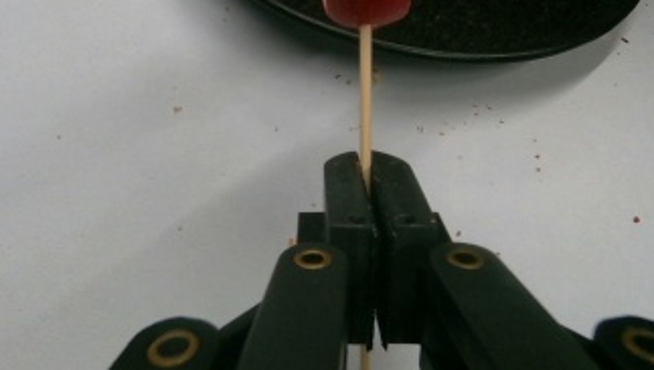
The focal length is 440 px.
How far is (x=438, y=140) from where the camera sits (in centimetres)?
15.3

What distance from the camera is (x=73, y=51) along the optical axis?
152 mm

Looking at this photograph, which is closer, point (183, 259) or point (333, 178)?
point (333, 178)

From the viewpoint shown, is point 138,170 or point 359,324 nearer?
point 359,324

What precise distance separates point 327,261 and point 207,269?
6.4 centimetres

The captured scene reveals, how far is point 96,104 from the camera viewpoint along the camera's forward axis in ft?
0.471

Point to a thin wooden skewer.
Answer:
(363,94)

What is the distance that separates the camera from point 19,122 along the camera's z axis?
5.41 inches

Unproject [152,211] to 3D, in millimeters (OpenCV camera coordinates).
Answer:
(-52, 8, 130)

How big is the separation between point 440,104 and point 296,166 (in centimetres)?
5.9

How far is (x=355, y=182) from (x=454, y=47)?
0.078 m

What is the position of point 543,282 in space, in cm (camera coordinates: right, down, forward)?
(6.5, 2.9, 13.4)

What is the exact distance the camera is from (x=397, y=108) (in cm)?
15.7

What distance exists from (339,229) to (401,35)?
9.2 cm

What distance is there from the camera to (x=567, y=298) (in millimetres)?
133

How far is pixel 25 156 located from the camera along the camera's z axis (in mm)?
132

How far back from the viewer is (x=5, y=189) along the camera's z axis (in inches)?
5.01

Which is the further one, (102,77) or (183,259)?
(102,77)
